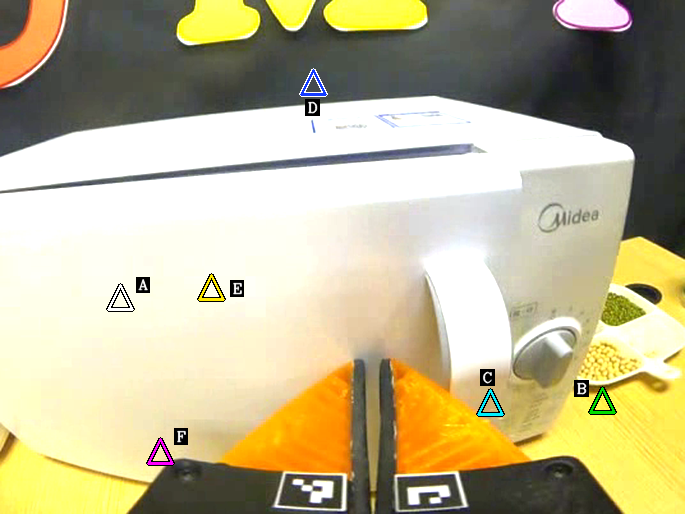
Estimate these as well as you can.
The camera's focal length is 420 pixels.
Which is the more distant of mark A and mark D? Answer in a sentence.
Mark D is deeper.
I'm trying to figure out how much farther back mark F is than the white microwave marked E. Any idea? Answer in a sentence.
Depth difference is 4.8 cm.
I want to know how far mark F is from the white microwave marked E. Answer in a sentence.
I'd say 13.0 cm.
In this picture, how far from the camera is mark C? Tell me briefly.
Looks like 13.7 cm.
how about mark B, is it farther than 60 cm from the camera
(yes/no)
No
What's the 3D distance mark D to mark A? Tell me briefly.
Straight line: 45.4 cm.
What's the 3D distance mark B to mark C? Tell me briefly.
Roughly 23.2 cm in a straight line.
